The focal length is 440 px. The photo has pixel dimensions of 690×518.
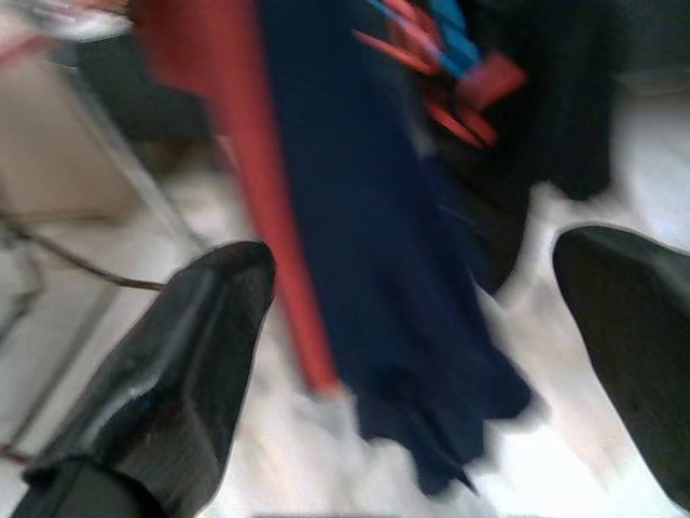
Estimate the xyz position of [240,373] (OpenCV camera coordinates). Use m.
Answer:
(-0.019, 0.021, 0.077)

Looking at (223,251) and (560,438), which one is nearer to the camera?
(223,251)

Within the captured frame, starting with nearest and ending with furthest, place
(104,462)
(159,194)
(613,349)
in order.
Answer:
1. (104,462)
2. (613,349)
3. (159,194)

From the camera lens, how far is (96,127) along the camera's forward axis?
2.164 feet

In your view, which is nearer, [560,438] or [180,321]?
[180,321]

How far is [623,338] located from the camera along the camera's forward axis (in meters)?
0.077

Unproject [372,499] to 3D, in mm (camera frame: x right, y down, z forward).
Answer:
(45, 423, 748)

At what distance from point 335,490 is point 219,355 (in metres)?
0.809

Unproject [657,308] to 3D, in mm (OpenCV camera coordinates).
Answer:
(48, 9, 67)

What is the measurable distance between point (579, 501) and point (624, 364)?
0.785 meters

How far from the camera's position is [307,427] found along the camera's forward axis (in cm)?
84.9

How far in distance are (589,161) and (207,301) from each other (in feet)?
1.484

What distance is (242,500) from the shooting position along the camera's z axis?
788mm

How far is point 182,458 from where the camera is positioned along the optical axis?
6.4 cm

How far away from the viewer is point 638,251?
74 millimetres

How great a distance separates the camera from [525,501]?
0.702 metres

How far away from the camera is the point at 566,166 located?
43.9cm

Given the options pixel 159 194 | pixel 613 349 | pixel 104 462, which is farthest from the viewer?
pixel 159 194

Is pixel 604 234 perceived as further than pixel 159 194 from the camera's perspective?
No

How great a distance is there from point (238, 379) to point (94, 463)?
0.025 meters

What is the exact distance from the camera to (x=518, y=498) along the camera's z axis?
708 millimetres

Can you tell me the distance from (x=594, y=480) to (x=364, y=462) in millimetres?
378
